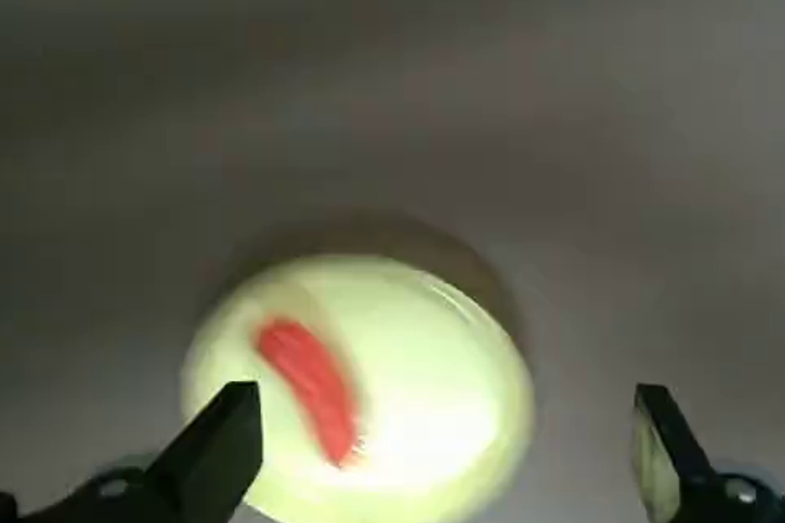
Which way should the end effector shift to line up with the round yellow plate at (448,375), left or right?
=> left
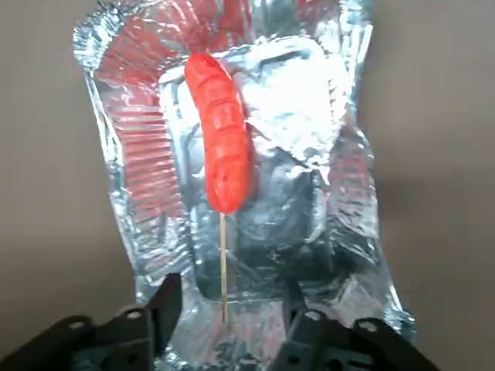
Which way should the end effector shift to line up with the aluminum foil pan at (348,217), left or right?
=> right
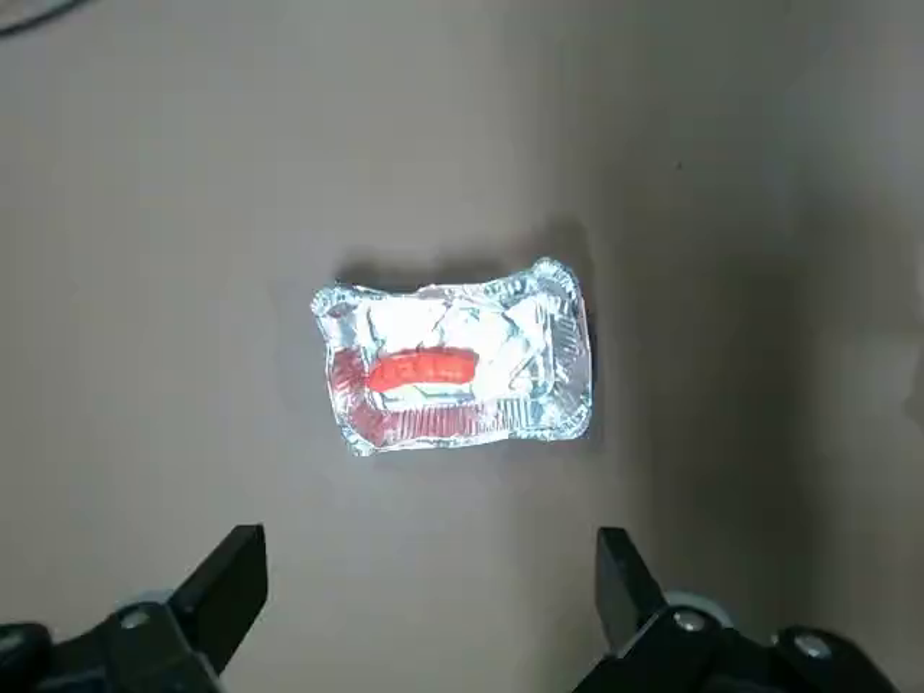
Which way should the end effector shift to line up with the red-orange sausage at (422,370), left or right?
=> left
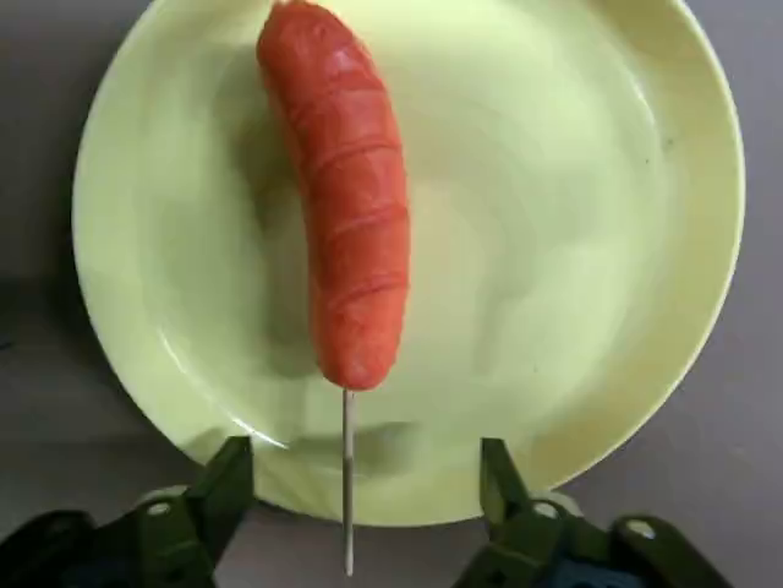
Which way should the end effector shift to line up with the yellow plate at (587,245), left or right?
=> right
